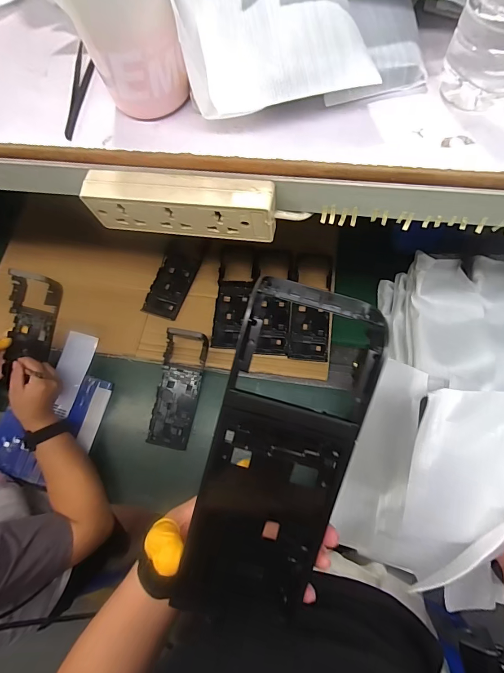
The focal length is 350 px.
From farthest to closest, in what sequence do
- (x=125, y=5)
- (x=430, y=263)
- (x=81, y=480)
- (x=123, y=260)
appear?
(x=123, y=260) → (x=81, y=480) → (x=430, y=263) → (x=125, y=5)

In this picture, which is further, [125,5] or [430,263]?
[430,263]

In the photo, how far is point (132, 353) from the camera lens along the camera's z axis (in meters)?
0.754

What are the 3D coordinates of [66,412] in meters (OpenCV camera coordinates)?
(-0.371, 0.150, 0.733)

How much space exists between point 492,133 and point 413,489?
0.975ft

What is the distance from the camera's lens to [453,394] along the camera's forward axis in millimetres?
295

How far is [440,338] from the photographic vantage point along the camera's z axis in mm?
522

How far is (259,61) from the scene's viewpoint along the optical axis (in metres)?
0.262

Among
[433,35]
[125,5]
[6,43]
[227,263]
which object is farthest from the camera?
[227,263]

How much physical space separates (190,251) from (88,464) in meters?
0.477

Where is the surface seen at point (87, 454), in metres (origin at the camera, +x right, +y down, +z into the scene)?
(-0.313, 0.223, 0.699)

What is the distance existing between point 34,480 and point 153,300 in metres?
0.415

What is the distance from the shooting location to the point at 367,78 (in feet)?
0.835

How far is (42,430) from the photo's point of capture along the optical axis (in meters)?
0.642

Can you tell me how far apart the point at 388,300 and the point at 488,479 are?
1.349 ft

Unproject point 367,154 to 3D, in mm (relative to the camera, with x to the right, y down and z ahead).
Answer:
(93, -146, 275)

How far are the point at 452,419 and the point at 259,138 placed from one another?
0.948ft

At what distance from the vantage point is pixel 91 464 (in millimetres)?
700

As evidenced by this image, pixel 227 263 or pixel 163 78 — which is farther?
pixel 227 263

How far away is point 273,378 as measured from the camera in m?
0.690

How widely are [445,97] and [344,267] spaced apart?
45.1 centimetres

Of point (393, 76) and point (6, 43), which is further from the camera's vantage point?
point (6, 43)

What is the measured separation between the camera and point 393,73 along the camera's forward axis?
281 millimetres
